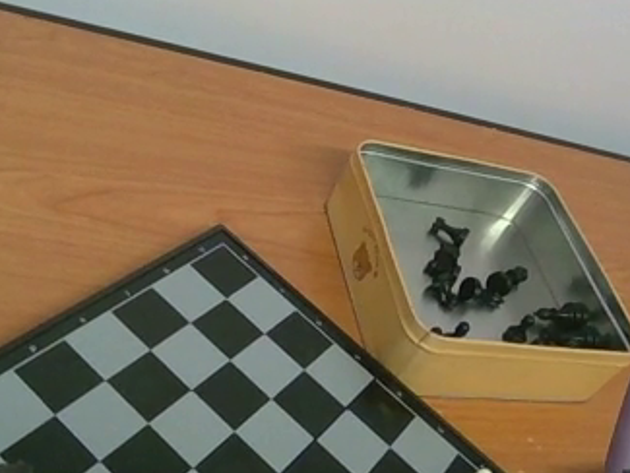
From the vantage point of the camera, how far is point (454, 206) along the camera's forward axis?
0.63 m

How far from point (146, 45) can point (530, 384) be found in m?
0.41

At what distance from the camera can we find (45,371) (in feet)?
1.23

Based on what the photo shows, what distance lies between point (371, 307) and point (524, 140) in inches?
14.49

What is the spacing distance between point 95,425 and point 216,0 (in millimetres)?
421

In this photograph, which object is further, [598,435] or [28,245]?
[598,435]

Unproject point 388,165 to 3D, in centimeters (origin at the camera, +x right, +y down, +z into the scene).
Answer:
(5.6, -5.4, 58.1)

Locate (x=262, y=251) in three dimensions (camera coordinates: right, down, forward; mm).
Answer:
(-36, 10, 518)

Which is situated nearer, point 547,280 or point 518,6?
point 547,280

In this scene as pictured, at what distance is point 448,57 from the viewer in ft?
2.44

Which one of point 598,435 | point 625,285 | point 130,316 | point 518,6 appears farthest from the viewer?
point 518,6

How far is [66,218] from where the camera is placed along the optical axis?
1.553ft

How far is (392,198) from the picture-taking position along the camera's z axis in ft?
1.98

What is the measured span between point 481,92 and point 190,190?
1.245 ft

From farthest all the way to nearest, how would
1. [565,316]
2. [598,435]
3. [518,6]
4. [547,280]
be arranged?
1. [518,6]
2. [547,280]
3. [565,316]
4. [598,435]

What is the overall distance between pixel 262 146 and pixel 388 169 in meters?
0.10

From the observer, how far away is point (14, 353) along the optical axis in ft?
1.23

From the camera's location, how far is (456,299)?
21.79 inches

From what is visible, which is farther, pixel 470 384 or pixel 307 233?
pixel 307 233

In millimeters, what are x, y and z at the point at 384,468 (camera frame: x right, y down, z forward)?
(38, 126, 411)

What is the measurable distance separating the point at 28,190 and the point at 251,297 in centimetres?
15.7

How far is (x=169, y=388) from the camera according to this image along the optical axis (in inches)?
15.54

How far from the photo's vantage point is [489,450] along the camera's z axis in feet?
1.55
